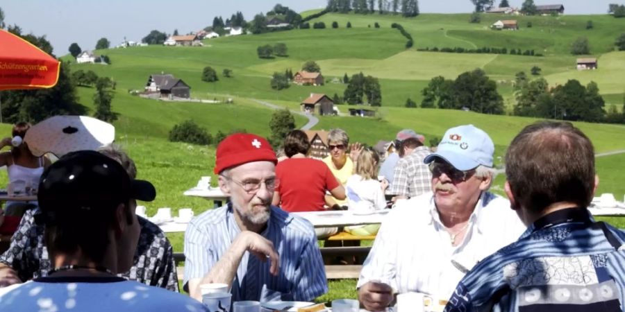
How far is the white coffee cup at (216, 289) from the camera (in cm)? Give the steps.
Edges: (200, 289), (228, 287)
Real size ~ 10.1 cm
Size in the image = sqrt((228 - 200)**2 + (289 - 287)**2) = 28 px
Focal length ~ 840 px
Distance = focal length * real size / size in the image = 840 * 10.1 / 28 = 303.0 cm
